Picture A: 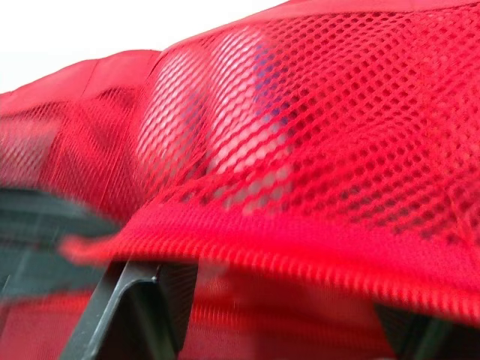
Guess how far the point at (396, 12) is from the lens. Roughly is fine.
Its depth is about 0.09 metres.
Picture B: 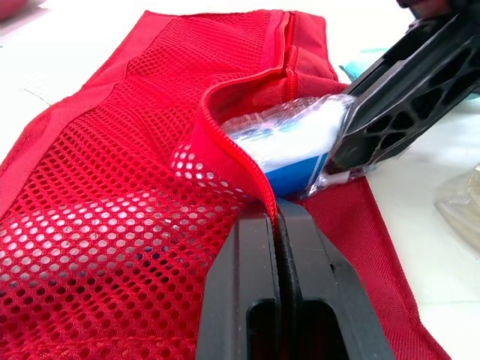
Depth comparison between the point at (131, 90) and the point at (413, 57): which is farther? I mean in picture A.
The point at (131, 90) is further.
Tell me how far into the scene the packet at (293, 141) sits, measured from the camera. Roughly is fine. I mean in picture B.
It's 0.11 metres away.
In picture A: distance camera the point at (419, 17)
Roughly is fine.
About 0.09 metres.
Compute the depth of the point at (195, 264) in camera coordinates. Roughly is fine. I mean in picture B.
Around 0.09 metres.
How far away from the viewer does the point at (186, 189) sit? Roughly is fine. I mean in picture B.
Close to 0.11 metres.
